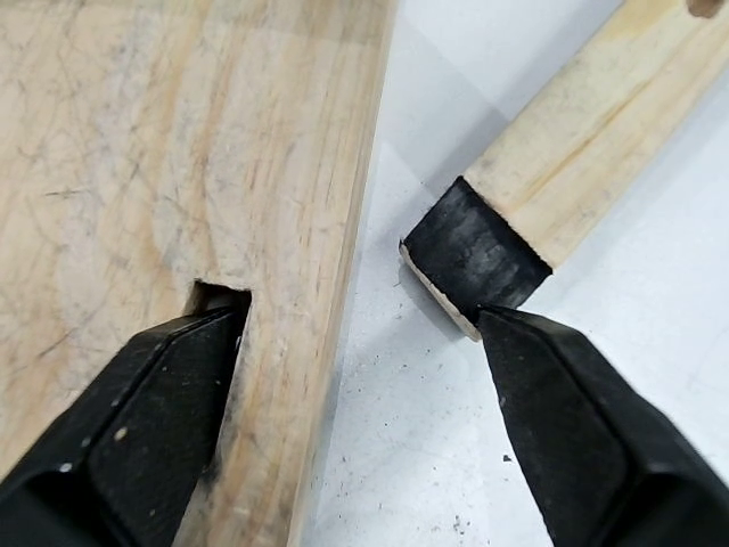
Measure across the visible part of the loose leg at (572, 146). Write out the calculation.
True size ≈ 3.5 cm
Endpoints: (528, 105), (622, 193)
Apparent size = √((622 − 528)² + (193 − 105)²) = 129 px
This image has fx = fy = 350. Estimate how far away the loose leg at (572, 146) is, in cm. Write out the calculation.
Depth = focal length × true size ÷ apparent size = 350 × 3.5 ÷ 129 = 9.5 cm
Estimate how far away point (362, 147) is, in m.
0.103
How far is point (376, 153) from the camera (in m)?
0.118
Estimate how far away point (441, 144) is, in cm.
11.9
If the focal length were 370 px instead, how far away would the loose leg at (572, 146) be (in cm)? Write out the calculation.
Depth = focal length × true size ÷ apparent size = 370 × 3.5 ÷ 129 = 10.0 cm
